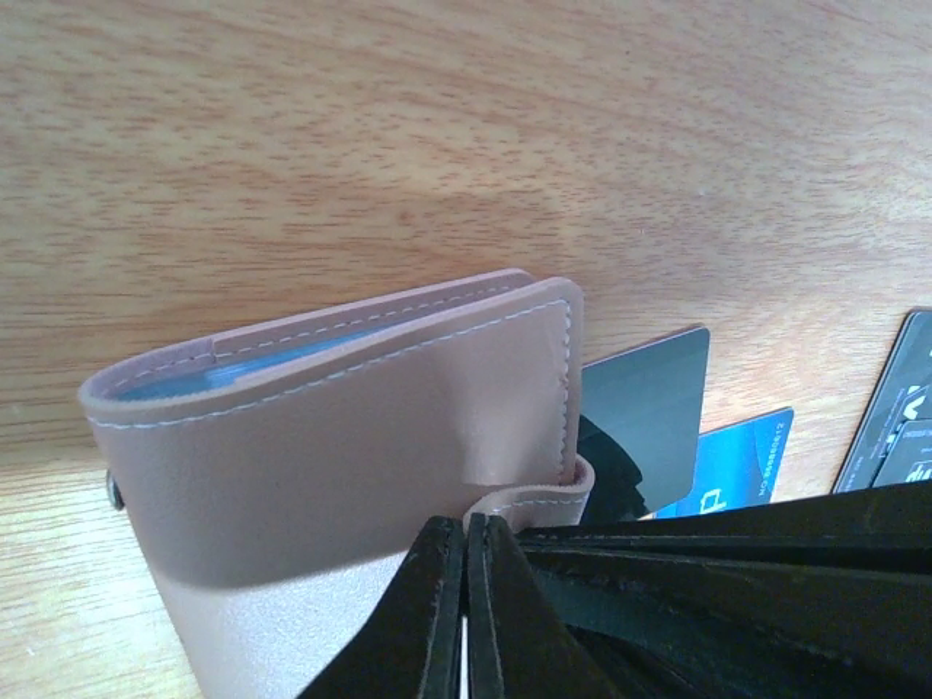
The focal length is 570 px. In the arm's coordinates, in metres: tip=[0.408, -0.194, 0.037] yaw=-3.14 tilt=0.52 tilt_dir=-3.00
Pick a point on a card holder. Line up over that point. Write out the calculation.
Card holder: at (283, 455)
Spot straight below the gripper: (448, 526)
Offset right in the image: about -0.026 m
Offset up in the image: about 0.021 m
Image right, in the arm's axes = (cos(yaw), sin(yaw)) = (cos(-3.14), sin(-3.14)) = (-1.000, -0.002)
Image up, in the arm's axes = (-sin(yaw), cos(yaw)) = (0.002, -1.000)
Move = offset right * image right + offset up * image up = -0.026 * (-1.000, -0.002) + 0.021 * (0.002, -1.000) = (0.026, -0.021) m
Target = tip + move = (0.408, -0.194) + (0.026, -0.021) = (0.434, -0.215) m
Length of the move = sqrt(0.026^2 + (-0.021)^2) = 0.033 m
Lined up before moving (within 0.02 m)? 0.033 >= 0.02, so no
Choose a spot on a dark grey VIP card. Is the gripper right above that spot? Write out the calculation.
Dark grey VIP card: at (900, 392)
Spot straight below the gripper: (448, 526)
Offset right in the image: about 0.190 m
Offset up in the image: about -0.023 m (measured in the arm's xy plane; from this camera angle, the point appears above the landing spot)
Image right, in the arm's axes = (cos(yaw), sin(yaw)) = (cos(-3.14), sin(-3.14)) = (-1.000, -0.002)
Image up, in the arm's axes = (-sin(yaw), cos(yaw)) = (0.002, -1.000)
Move = offset right * image right + offset up * image up = 0.190 * (-1.000, -0.002) + (-0.023) * (0.002, -1.000) = (-0.190, 0.023) m
Target = tip + move = (0.408, -0.194) + (-0.190, 0.023) = (0.218, -0.171) m
Length of the move = sqrt((-0.190)^2 + 0.023^2) = 0.191 m
Lined up (within 0.02 m)? 0.191 >= 0.02, so no
